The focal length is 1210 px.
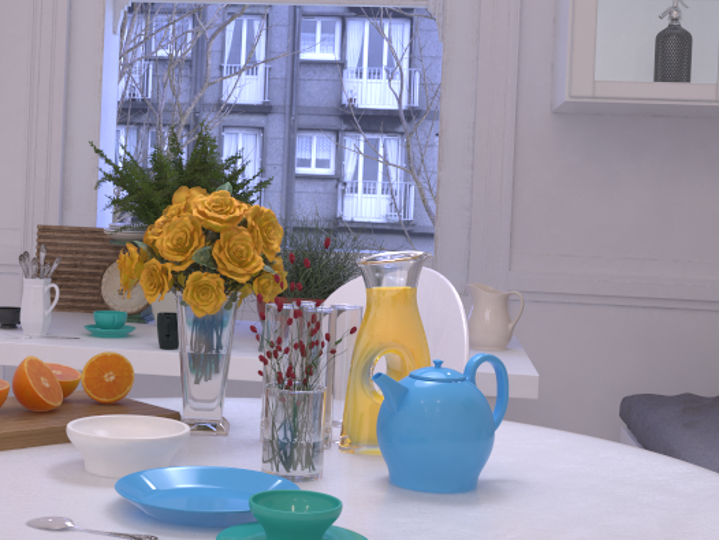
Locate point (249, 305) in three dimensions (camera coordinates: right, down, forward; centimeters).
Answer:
(-33, 10, 358)

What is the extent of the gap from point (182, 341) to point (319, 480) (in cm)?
32

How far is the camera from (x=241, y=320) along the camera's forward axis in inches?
130

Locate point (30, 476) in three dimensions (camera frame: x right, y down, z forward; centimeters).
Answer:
(-38, 24, 138)

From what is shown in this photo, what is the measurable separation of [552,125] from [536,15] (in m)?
0.32

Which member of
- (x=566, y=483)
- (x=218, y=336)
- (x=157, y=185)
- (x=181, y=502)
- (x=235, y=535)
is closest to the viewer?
(x=235, y=535)

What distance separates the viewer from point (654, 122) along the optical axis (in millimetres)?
3485

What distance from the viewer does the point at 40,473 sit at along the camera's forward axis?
54.9 inches

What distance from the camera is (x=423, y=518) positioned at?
130cm

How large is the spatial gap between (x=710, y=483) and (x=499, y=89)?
2.09m

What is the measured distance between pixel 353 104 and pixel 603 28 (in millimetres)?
3844

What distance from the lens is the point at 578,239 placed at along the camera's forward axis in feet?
11.5

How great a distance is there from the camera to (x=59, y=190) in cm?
360

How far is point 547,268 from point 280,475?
2.19 m

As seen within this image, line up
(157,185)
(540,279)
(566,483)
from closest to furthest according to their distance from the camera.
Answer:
1. (566,483)
2. (157,185)
3. (540,279)

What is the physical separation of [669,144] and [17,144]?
1915 mm

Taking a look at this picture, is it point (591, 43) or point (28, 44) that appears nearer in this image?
point (591, 43)

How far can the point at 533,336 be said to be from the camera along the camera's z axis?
354 cm

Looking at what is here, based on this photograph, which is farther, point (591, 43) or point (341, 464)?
point (591, 43)

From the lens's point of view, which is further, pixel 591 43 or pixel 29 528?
pixel 591 43

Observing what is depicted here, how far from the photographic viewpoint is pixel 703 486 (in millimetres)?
1540

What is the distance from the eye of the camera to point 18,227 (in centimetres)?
362

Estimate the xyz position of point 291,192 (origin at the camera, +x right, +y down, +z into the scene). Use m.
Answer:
(-0.39, -0.45, 6.92)
